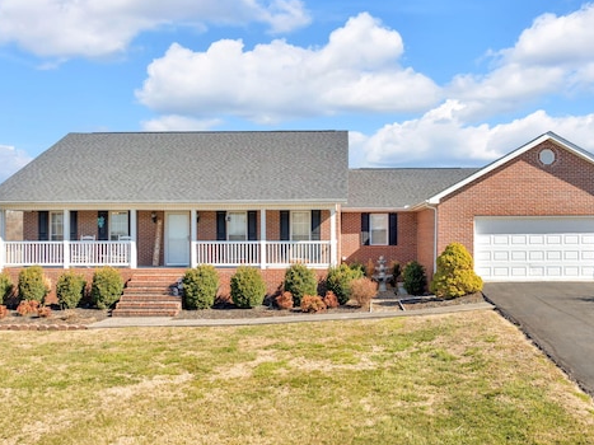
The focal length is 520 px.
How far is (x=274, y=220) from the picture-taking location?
20171 millimetres

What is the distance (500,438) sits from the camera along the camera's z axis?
20.8 feet

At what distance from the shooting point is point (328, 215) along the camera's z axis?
20.0 metres

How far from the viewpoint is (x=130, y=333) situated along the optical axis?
46.3 ft

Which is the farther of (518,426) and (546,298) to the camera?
(546,298)

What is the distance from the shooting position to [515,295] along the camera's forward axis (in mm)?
14747

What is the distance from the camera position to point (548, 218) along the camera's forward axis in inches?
660

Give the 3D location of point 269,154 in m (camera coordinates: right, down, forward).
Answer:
(-1.16, -2.87, 22.09)

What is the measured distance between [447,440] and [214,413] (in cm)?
350

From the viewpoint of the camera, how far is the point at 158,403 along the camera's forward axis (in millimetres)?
8457

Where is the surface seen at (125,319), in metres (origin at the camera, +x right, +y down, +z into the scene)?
(-5.22, 2.99, 16.06)

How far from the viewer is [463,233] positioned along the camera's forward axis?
1703 centimetres

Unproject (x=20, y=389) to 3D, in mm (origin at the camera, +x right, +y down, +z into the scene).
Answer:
(-4924, 3002, 9485)

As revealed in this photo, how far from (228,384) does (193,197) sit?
10.6 metres

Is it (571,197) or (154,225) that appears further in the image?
(154,225)

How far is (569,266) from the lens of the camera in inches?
654

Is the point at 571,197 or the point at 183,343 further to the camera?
the point at 571,197

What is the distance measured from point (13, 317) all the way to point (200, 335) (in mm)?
7208

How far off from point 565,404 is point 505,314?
5825 mm

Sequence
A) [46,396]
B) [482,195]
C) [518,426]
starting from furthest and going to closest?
[482,195], [46,396], [518,426]

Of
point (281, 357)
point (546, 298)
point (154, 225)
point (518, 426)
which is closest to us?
point (518, 426)

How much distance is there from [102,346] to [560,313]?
37.1 feet

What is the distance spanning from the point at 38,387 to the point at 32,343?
14.0ft
